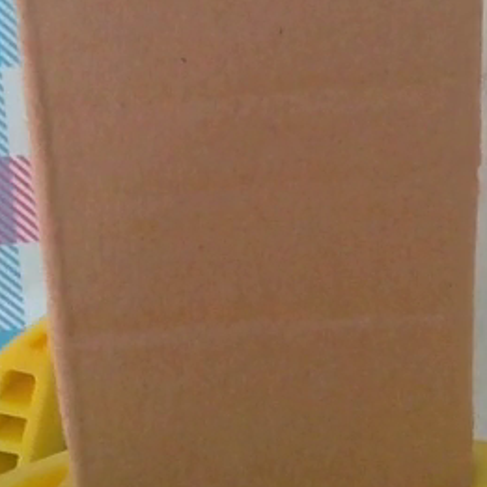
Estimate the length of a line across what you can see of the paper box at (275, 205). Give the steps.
Actual size ≈ 4.2 cm
Edges: (40, 205), (474, 205)
Size in pixels = 474 − 40 = 434 px
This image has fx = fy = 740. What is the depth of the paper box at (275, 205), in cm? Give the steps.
Distance from the camera = focal length × actual size ÷ size in pixels = 740 × 4.2 ÷ 434 = 7.2 cm
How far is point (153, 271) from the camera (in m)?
0.071
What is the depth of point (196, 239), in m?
0.071
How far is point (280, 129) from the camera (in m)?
0.069
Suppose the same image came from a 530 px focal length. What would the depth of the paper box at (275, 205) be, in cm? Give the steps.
Distance from the camera = focal length × actual size ÷ size in pixels = 530 × 4.2 ÷ 434 = 5.1 cm
